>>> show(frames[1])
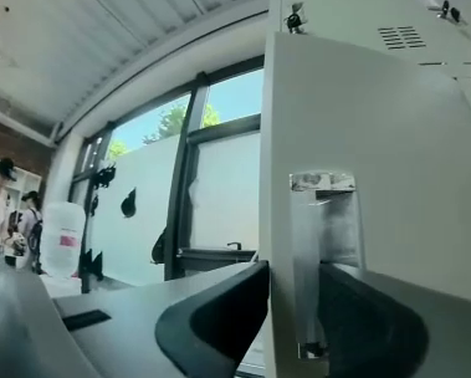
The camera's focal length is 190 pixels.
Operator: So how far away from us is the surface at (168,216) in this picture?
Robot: roughly 1.29 m
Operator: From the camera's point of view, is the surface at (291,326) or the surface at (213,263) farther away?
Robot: the surface at (213,263)
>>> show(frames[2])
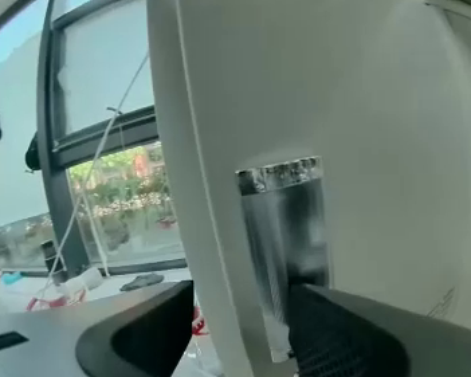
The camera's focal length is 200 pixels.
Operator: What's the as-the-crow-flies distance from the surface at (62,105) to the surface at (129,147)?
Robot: roughly 0.53 m
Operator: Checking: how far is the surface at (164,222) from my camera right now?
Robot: roughly 0.92 m
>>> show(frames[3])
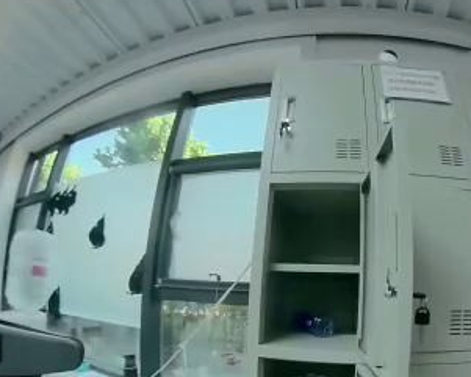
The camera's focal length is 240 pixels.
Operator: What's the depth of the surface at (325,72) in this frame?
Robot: roughly 0.74 m
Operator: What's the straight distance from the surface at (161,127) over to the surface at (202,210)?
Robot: roughly 0.96 m
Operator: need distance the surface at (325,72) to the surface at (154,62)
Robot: roughly 1.66 m
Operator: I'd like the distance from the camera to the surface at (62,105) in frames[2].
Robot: roughly 0.87 m
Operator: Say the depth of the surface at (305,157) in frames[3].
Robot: roughly 0.63 m
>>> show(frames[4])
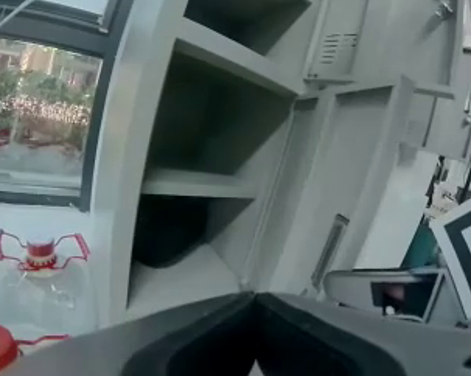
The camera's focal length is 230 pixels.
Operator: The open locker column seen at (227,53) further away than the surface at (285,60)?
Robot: nope
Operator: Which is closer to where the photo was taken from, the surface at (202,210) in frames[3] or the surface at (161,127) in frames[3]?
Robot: the surface at (202,210) in frames[3]
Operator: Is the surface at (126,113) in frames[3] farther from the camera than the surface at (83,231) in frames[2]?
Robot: yep
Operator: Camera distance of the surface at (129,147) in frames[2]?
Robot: roughly 0.86 m
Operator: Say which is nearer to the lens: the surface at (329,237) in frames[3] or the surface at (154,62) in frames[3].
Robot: the surface at (329,237) in frames[3]
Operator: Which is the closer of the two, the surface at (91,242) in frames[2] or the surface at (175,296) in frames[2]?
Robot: the surface at (175,296) in frames[2]
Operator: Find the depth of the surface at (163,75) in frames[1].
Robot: roughly 1.68 m
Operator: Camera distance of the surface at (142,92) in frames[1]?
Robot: roughly 1.95 m
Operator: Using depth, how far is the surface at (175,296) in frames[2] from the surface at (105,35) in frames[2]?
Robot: roughly 1.33 m
